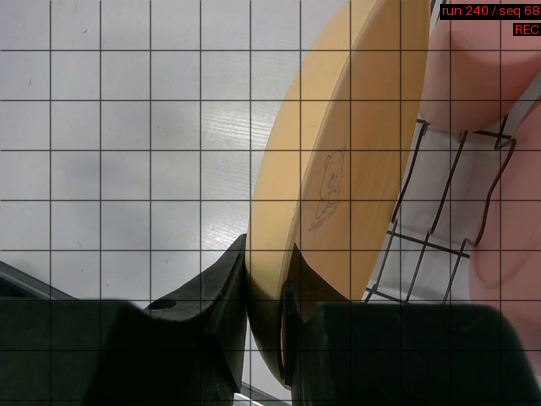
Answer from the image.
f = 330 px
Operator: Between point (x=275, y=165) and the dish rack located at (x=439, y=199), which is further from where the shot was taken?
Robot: the dish rack located at (x=439, y=199)
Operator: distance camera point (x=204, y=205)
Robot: 42.0 cm
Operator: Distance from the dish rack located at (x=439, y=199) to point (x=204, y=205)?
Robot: 26.8 cm
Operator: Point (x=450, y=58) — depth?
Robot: 19.5 cm
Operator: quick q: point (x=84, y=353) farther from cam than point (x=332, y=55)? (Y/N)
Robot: N
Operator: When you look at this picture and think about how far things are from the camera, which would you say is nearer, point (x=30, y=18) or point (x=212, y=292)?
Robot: point (x=212, y=292)
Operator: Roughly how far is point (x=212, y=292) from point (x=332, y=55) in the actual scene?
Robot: 7.1 cm
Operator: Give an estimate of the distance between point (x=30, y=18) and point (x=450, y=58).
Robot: 63.8 cm
